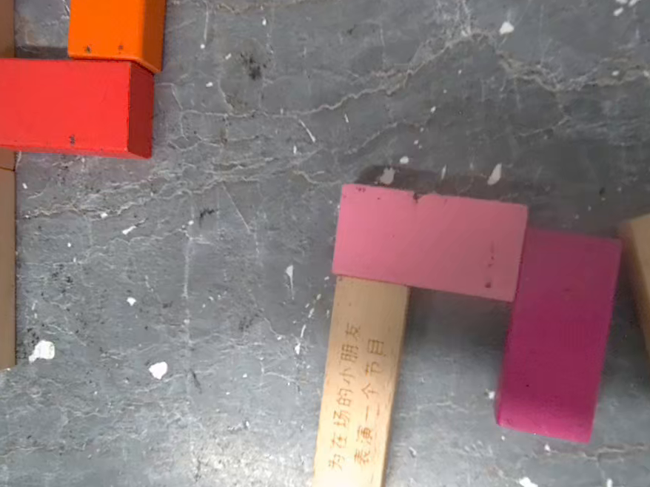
What depth does the camera see the light pink block at 437,243 at?
Answer:
Close to 16.0 centimetres.
Can you estimate how long the light pink block at 437,243 is?
Answer:
Around 5.9 centimetres, longest side.
